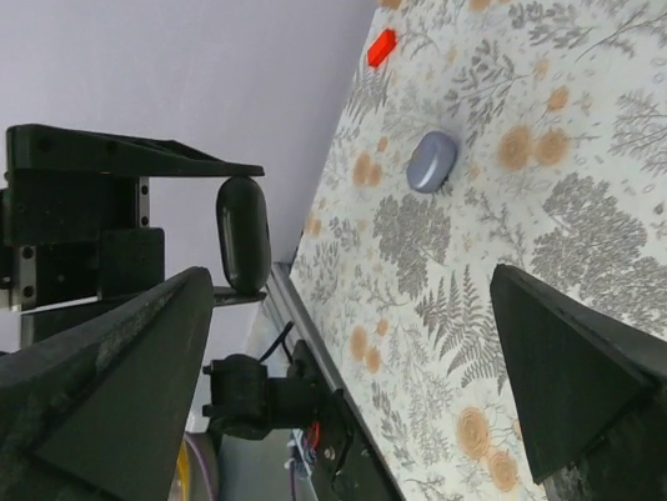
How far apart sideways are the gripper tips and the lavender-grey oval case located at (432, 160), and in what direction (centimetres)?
Right: 7.5 centimetres

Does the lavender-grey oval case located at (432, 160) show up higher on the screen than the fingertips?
Yes

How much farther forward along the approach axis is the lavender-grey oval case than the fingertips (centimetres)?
28.7 centimetres

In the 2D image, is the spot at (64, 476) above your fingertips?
No

